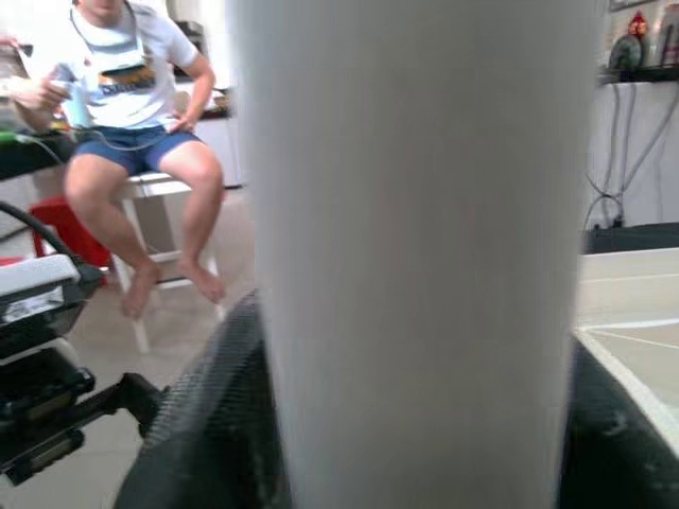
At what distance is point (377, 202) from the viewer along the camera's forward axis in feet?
0.15

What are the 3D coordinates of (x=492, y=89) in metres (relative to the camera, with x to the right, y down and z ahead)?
(0.014, -0.015, 0.040)

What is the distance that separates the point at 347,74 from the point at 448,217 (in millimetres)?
18

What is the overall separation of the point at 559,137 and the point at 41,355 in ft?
0.69

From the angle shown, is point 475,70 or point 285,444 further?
point 285,444

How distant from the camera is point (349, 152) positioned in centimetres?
4.3

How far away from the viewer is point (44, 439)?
0.585ft

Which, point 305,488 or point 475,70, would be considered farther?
point 305,488

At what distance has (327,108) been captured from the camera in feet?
0.14

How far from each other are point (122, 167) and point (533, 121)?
1.18 metres

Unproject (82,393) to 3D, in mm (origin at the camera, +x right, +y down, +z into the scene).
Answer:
(-113, 64, 188)

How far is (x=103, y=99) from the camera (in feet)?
3.58

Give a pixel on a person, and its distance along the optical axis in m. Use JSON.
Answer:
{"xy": [138, 127], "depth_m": 1.126}

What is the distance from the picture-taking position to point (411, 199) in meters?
0.04

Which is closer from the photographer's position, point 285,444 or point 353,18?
point 353,18

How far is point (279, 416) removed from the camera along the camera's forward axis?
0.198 feet

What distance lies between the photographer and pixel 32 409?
173mm
